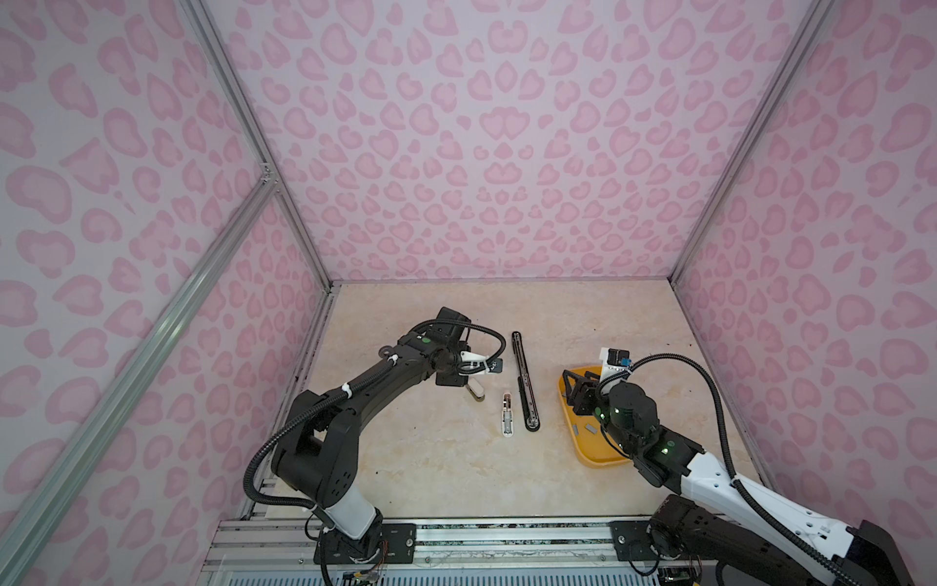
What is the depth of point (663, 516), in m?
0.663
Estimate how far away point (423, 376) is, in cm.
63.1
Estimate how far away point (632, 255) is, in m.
1.201
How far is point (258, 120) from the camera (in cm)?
86.7
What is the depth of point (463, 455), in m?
0.869
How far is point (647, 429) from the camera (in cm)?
58.7
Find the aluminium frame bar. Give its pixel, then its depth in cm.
(264, 184), 91.1 cm
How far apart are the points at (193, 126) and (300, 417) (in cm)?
65.6
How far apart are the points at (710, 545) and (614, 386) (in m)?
0.289
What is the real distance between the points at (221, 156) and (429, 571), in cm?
96.9
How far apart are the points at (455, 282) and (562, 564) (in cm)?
83.7
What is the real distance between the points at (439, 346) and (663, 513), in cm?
51.2
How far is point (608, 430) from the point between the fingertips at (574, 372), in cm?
16.5
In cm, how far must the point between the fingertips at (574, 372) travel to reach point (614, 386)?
18.1
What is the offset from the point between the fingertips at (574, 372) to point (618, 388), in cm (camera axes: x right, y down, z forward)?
2.7, -0.4, -18.5
